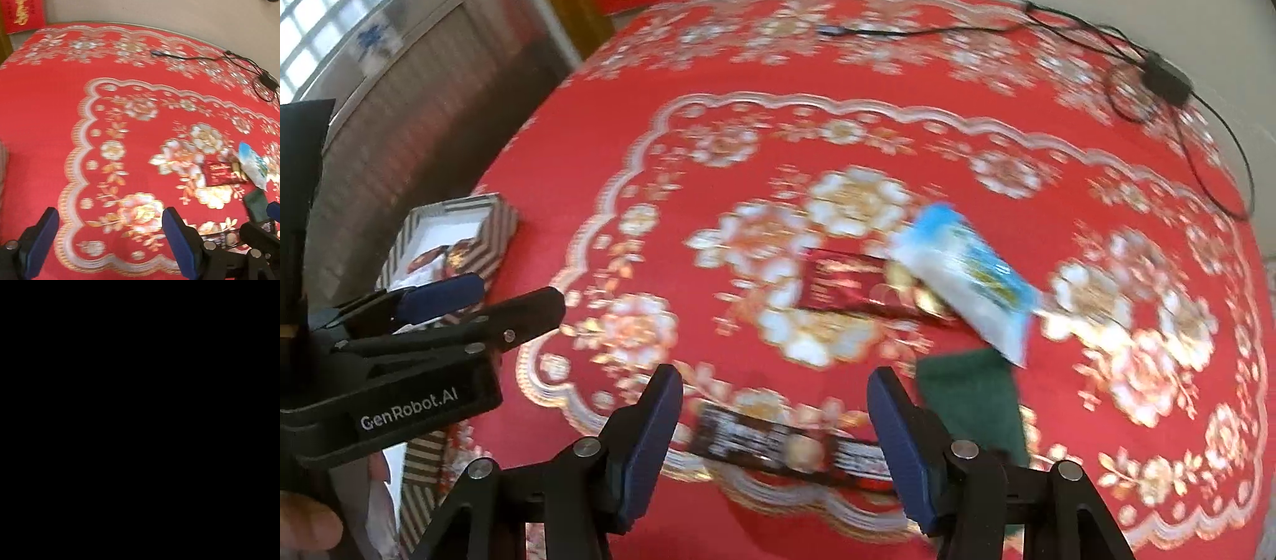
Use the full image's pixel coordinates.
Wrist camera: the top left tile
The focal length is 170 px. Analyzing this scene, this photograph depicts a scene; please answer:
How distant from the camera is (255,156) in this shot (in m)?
0.211

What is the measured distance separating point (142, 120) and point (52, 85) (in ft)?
0.508

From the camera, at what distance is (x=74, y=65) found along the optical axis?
0.286m

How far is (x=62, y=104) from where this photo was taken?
0.228m

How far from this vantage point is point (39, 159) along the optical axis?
177mm

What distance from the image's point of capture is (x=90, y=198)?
0.545 feet

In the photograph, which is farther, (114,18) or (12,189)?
(114,18)

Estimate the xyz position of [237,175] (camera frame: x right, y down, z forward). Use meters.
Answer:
(0.138, 0.043, 0.212)

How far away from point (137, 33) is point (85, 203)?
0.438 metres

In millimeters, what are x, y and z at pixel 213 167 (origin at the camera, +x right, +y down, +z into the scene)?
(99, 33, 215)

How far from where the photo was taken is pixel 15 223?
0.131 m

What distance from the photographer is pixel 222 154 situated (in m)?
0.238

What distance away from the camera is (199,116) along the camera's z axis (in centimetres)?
27.0

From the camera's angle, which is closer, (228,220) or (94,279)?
(94,279)

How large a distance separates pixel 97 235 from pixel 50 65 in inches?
11.79

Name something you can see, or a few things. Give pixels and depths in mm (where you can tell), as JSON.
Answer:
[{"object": "red banner", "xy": [22, 0]}, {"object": "red floral cloth", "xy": [44, 116], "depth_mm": 212}]

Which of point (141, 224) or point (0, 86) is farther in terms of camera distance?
point (0, 86)

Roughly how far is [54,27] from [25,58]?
0.623ft
